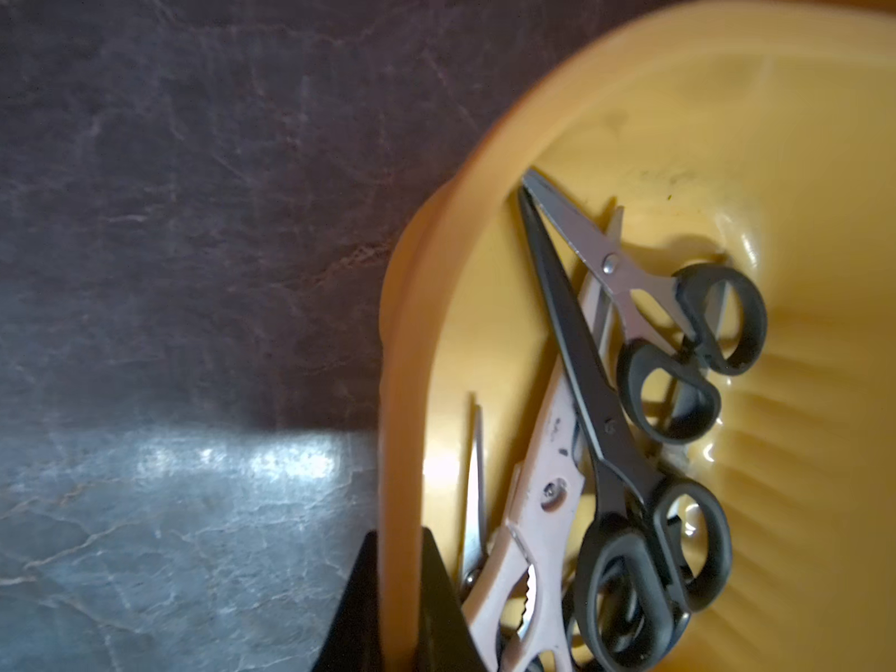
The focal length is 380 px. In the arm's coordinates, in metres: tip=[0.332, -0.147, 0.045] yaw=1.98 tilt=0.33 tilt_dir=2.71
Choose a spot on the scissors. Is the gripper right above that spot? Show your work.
Scissors: pixel (680, 292)
Where the gripper would land: (374, 468)
Gap right in the image: about 0.098 m
Gap up in the image: about 0.053 m
Image right, in the arm's axes = (cos(yaw), sin(yaw)) = (cos(1.98), sin(1.98)) = (-0.398, 0.917)
Image up, in the arm's axes = (-sin(yaw), cos(yaw)) = (-0.917, -0.398)
Move = gap right * image right + gap up * image up = 0.098 * (-0.398, 0.917) + 0.053 * (-0.917, -0.398) = (-0.088, 0.069) m
New position = tip + move = (0.332, -0.147) + (-0.088, 0.069) = (0.244, -0.078) m
Length of the move = sqrt((-0.088)^2 + 0.069^2) = 0.112 m
Lined up (within 0.02 m)? 0.112 >= 0.02, so no
